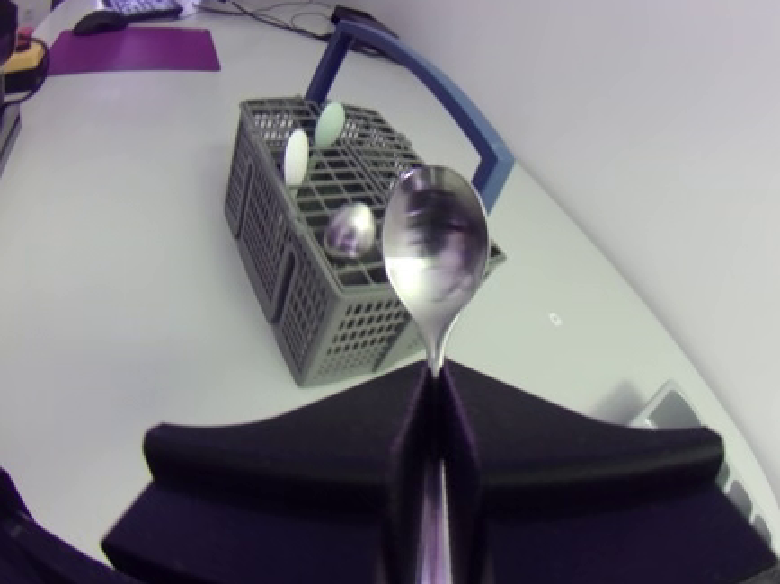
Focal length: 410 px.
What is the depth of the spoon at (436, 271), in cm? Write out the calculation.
True size ~ 2.6 cm
Endpoints: (387, 271), (484, 271)
Size in the image = 484 - 387 = 97 px
Distance = focal length * true size / size in the image = 410 * 2.6 / 97 = 11.0 cm
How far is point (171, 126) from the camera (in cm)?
41.8
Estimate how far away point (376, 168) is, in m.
0.317
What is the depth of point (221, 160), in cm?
42.0
